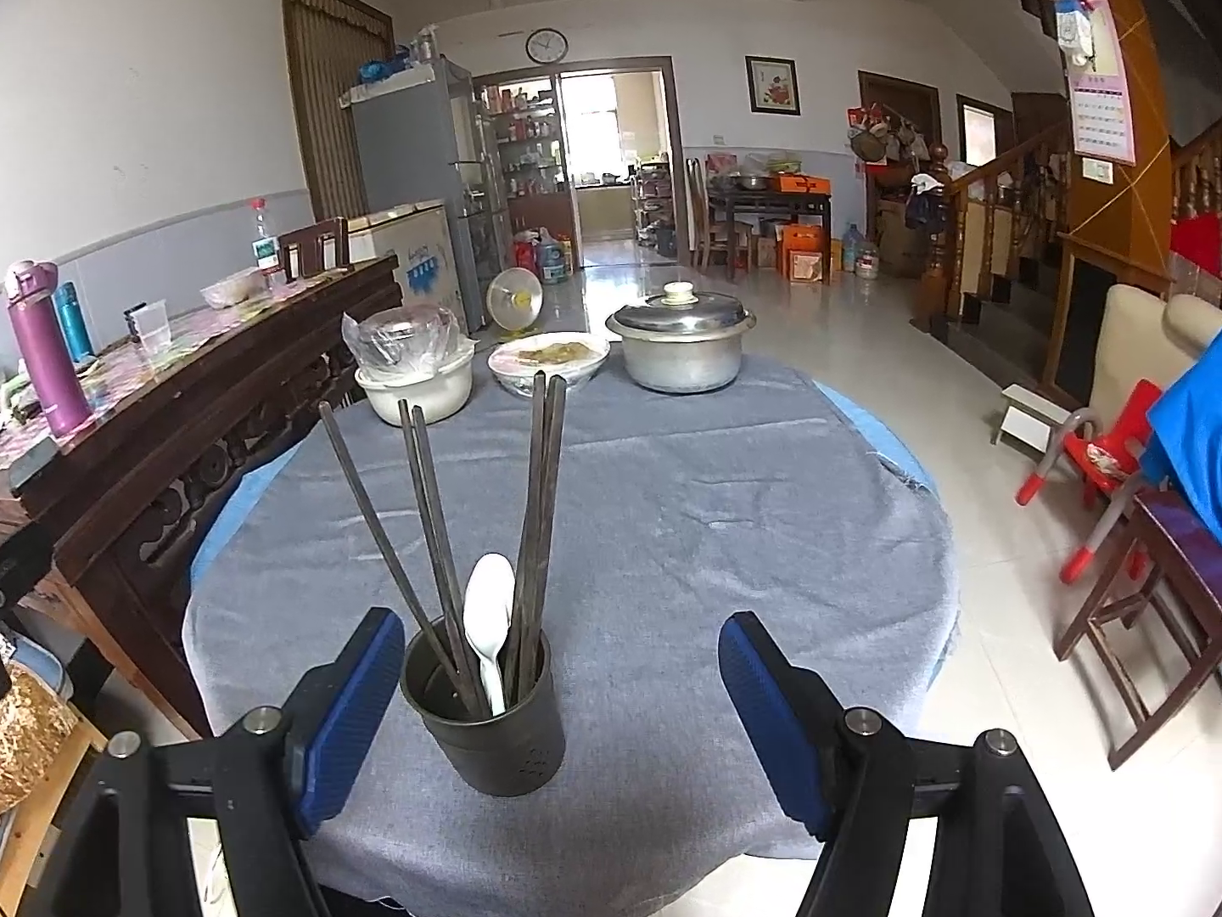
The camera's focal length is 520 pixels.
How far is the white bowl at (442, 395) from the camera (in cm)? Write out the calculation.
Real size: about 15.0 cm
Edge pixels: (370, 401), (471, 377)
Apparent size = sqrt((471 - 370)^2 + (401 - 377)^2) = 104 px
Depth = focal length * real size / apparent size = 520 * 15.0 / 104 = 75.0 cm
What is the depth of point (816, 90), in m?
3.338
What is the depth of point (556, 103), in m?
3.848
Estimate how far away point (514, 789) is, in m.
0.271
